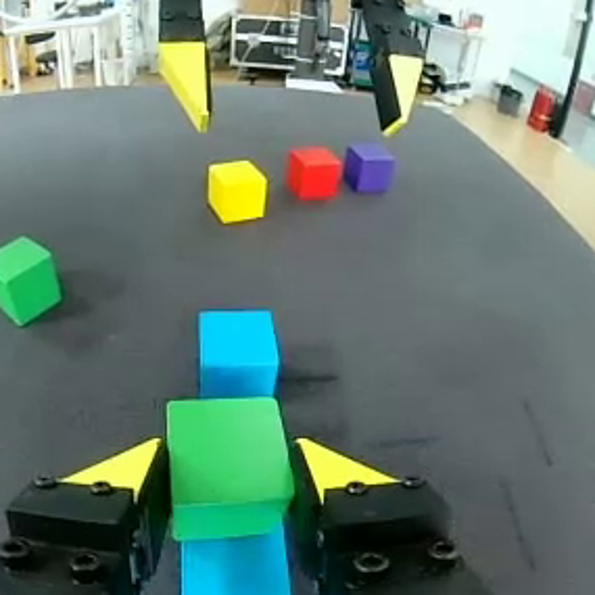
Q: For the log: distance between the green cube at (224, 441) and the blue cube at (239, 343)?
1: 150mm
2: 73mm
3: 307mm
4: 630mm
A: 2: 73mm
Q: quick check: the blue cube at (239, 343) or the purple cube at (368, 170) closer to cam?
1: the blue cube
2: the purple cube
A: 1: the blue cube
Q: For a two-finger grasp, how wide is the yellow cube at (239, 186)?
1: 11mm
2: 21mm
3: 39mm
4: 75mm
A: 3: 39mm
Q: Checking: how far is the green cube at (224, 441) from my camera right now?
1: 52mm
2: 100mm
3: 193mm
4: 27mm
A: 2: 100mm
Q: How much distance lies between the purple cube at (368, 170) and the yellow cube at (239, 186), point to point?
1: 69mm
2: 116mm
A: 2: 116mm
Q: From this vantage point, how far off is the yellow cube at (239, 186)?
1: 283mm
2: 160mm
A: 1: 283mm
